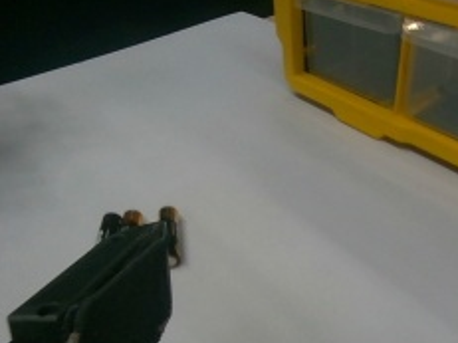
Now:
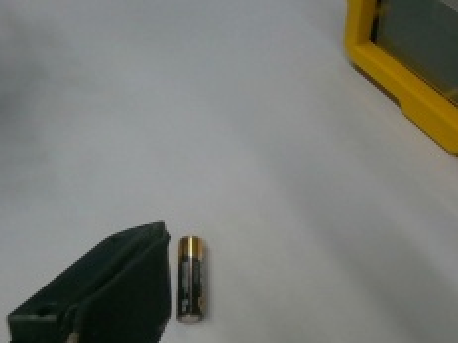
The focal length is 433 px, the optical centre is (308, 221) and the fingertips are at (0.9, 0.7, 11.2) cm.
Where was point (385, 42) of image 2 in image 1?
[318, 72]
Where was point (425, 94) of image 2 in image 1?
[351, 99]
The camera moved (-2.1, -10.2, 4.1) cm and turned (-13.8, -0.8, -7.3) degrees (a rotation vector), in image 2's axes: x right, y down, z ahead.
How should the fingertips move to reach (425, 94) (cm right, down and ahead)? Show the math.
Match in image 1: (351, 99)
Lens distortion: small
With the camera's turn undone = (351, 99) rotated by (13.8, 0.8, 7.3) degrees = (386, -16)
Disparity in y = -16 - 94 = -110 px
Pixels from centre = -16 - 221 = -237 px
Depth = (focal length · move down - pixels from centre · move ahead) / disparity = (433 · (-10.2) - (-237) · 4.1) / (-110) = (-4416.6 - (-971.7)) / (-110) = -3444.9 / (-110) = 31.3 cm
Right of the camera = (x - centre x) · depth / focal length = (425 - 308) · 31.3 / 433 = 8.5 cm
Down from the camera = (y - centre y) · depth / focal length = (94 - 221) · 31.3 / 433 = -9.2 cm
From the fingertips = (right, down, depth) - fingertips = (8.5, -9.2, 31.3) - (0.9, 0.7, 11.2) = (7.6, -9.9, 20.1) cm
Would closing now pinch that exact spot? no
